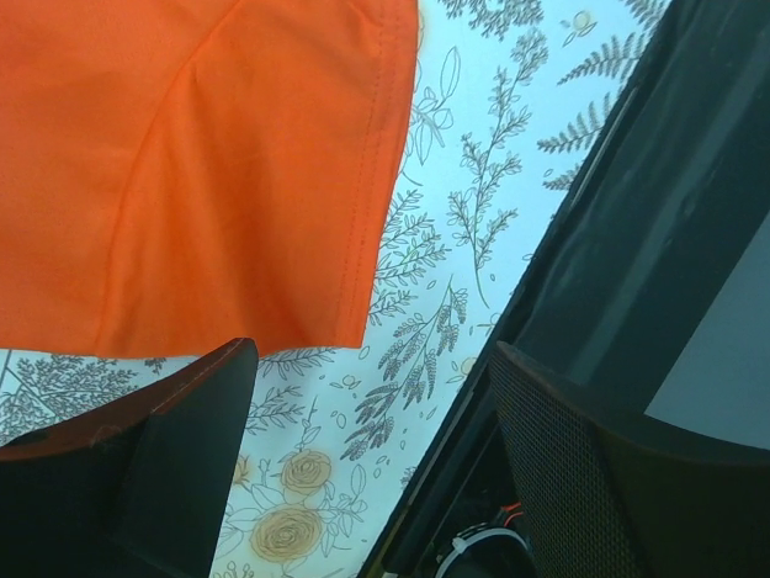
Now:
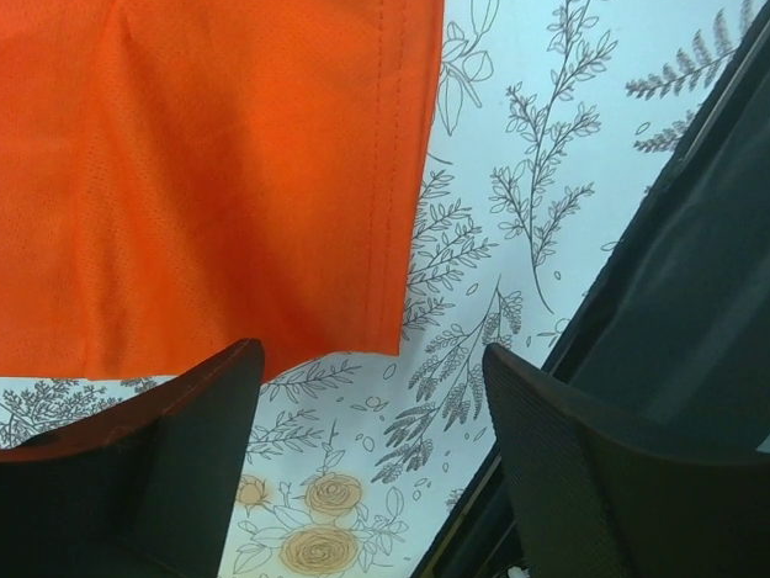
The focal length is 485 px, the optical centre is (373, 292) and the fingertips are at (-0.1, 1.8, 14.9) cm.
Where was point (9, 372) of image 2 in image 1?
[24, 345]
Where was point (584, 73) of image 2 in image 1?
[511, 131]
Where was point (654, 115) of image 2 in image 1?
[555, 164]
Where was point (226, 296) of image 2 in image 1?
[237, 283]
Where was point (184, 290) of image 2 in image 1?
[201, 277]
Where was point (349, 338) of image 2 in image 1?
[324, 332]
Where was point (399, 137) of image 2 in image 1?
[376, 177]
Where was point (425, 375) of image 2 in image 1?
[392, 357]
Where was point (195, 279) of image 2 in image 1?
[212, 268]
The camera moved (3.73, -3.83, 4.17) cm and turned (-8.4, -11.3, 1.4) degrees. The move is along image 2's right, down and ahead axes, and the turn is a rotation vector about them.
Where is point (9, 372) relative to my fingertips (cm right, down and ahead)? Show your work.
Match in image 1: (24, 345)
Lens distortion: small
With the camera's turn undone = (24, 345) rotated by (8.4, 11.3, -1.4) degrees = (155, 278)
Shift in x = 155 - 9 = 146 px
Pixels from centre = 155 - 373 = -218 px
Depth = (focal length * move right - pixels from centre * move ahead) / shift = (485 * 3.73 - (-218) * 4.17) / 146 = (1809.05 - (-909.06)) / 146 = 2718.11 / 146 = 18.6 cm
Right of the camera ~ -14.2 cm
Down from the camera ~ 3.1 cm
Offset = (right, down, depth) - fingertips = (-14.2, 3.1, 18.6) - (-0.1, 1.8, 14.9) = (-14.1, 1.3, 3.7) cm
Would the fingertips close on that exact spot? no
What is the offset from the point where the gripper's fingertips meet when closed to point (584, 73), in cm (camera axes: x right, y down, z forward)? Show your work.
Match in image 1: (511, 131)
Lens distortion: small
With the camera's turn undone = (511, 131) rotated by (8.4, 11.3, -1.4) degrees = (630, 24)
Shift in y = 24 - 73 = -49 px
Pixels from centre = 24 - 292 = -268 px
Depth = (focal length * move down - pixels from centre * move ahead) / shift = (485 * (-3.83) - (-268) * 4.17) / (-49) = (-1857.55 - (-1117.56)) / (-49) = -739.99 / (-49) = 15.1 cm
Right of the camera ~ 6.7 cm
Down from the camera ~ -6.9 cm
Offset = (right, down, depth) - fingertips = (6.7, -6.9, 15.1) - (-0.1, 1.8, 14.9) = (6.8, -8.7, 0.2) cm
Would the fingertips close on that exact spot? no
